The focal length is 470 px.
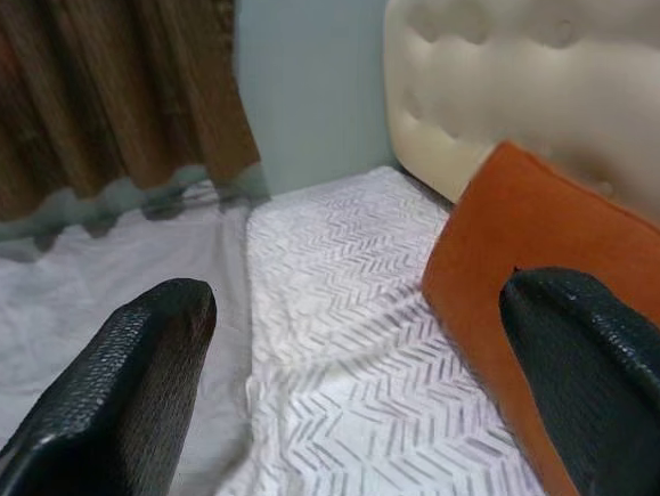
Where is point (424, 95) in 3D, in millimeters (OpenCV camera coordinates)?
(174, -282, 845)

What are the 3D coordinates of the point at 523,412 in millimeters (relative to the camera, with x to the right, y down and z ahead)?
(174, 147, 406)

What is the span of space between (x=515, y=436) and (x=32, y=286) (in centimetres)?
84.0

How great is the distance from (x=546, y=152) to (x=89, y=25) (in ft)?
2.56

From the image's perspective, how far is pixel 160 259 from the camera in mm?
863

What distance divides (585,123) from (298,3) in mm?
690

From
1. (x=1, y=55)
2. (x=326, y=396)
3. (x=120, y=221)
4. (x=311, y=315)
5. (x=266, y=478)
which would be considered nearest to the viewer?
(x=266, y=478)

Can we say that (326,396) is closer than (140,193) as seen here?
Yes

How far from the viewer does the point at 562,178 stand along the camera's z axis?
0.49m

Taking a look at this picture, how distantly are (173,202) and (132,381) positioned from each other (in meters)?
1.04

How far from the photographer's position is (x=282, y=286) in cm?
76.6

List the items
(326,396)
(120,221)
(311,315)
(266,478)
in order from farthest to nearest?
(120,221)
(311,315)
(326,396)
(266,478)

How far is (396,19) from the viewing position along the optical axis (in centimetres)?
88.7

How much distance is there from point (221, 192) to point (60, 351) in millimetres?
495

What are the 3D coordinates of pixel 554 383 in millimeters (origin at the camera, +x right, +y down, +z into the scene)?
(40, 24, 81)

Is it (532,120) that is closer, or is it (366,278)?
(532,120)

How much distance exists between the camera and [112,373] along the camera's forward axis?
0.206 feet

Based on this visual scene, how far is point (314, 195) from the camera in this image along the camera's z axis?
1.07m

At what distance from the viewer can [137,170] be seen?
91.5 centimetres

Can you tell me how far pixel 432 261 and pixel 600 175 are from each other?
218 millimetres

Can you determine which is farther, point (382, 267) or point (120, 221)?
point (120, 221)

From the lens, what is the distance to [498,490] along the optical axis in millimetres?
410

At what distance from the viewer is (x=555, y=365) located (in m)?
0.08
